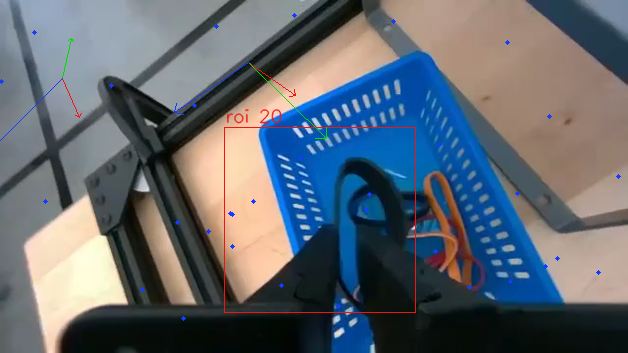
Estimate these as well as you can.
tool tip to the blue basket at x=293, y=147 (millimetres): 119
